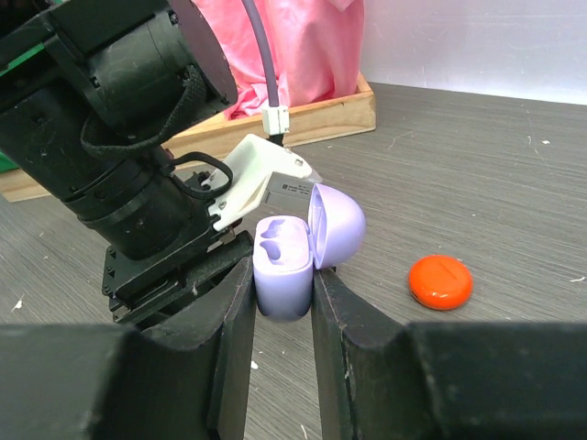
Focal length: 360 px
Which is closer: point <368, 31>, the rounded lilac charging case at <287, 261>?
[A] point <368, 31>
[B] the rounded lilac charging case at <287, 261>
[B] the rounded lilac charging case at <287, 261>
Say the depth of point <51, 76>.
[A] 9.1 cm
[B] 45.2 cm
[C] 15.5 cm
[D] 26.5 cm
[C] 15.5 cm
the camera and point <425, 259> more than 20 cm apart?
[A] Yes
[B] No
[A] Yes
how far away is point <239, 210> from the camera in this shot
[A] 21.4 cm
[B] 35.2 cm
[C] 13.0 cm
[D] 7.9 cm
[A] 21.4 cm
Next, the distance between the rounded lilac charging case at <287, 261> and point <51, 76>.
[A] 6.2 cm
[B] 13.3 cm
[B] 13.3 cm
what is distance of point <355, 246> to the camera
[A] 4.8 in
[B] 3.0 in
[A] 4.8 in
